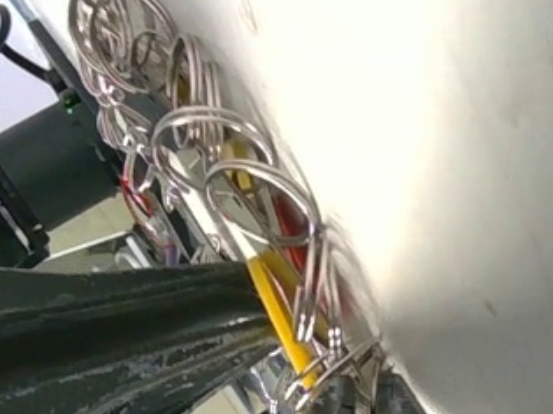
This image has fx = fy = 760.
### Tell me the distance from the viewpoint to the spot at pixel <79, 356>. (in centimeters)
16.3

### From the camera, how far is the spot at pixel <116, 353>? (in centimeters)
16.5

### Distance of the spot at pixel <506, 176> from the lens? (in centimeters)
7.1

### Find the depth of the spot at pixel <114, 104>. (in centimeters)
21.2

